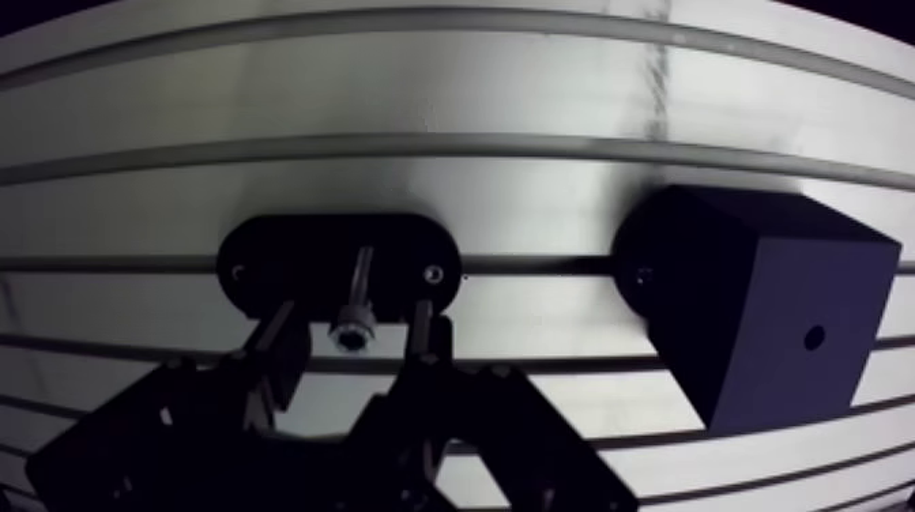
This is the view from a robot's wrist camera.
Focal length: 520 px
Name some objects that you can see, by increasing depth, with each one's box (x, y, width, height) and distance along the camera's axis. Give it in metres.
- black box: [613, 187, 287, 246], 0.149 m
- silver metal bolt: [330, 246, 46, 107], 0.167 m
- black oval plate: [216, 214, 246, 109], 0.201 m
- silver metal bolt: [423, 264, 21, 21], 0.206 m

